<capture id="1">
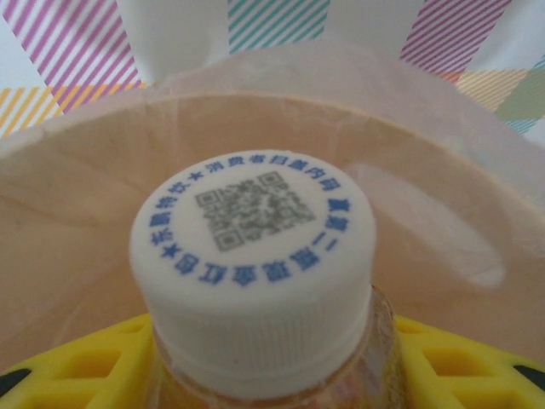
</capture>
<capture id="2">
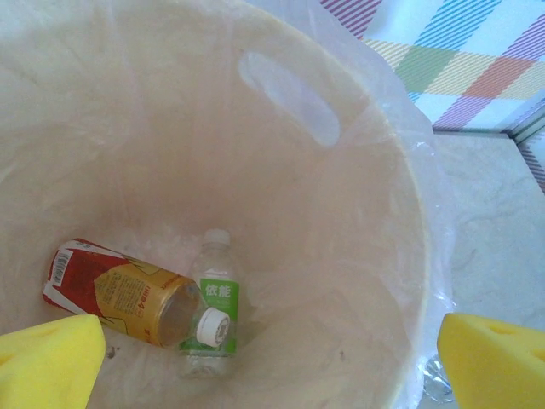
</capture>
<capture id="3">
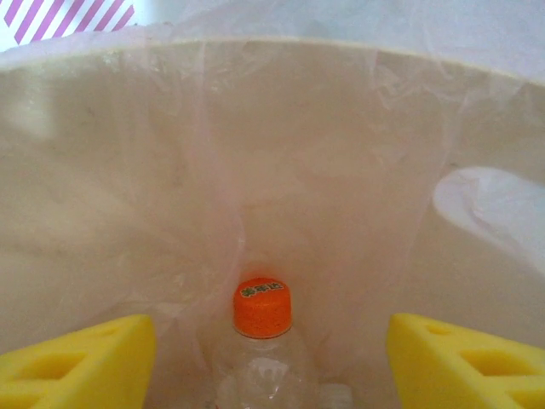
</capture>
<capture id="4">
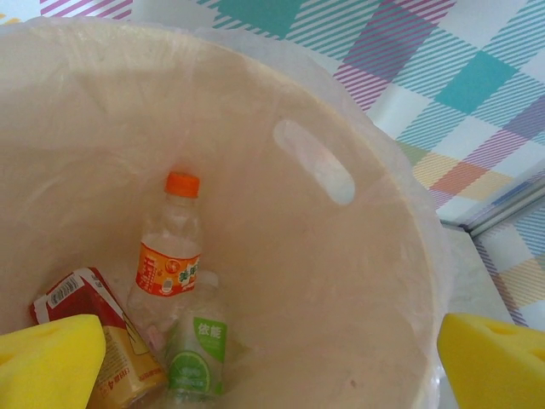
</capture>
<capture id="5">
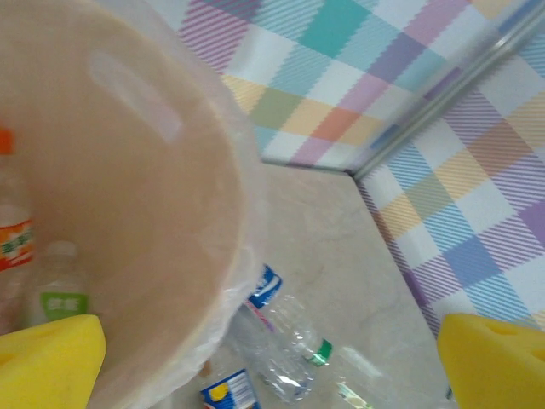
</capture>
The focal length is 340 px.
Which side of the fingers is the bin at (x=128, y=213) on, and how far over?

Left 0.124 meters

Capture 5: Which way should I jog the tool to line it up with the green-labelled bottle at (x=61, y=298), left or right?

Left

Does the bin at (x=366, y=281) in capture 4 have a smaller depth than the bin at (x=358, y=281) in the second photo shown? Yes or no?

No

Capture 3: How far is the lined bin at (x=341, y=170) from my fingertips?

0.057 meters

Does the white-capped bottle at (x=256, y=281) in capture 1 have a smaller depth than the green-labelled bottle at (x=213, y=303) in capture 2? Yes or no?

Yes

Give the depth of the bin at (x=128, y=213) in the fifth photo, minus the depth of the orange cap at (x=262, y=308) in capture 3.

0.132 meters

